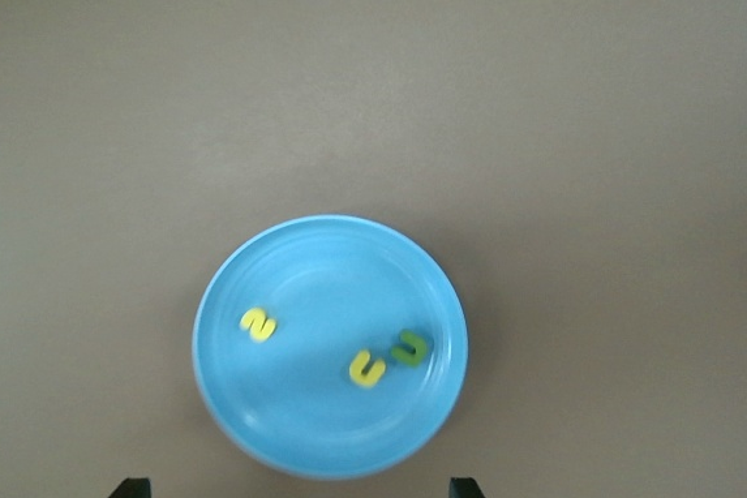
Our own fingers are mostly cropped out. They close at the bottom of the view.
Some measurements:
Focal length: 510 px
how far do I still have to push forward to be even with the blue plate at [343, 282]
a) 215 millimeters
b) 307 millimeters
a
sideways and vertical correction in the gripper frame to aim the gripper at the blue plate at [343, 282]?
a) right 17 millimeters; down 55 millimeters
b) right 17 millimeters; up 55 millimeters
b
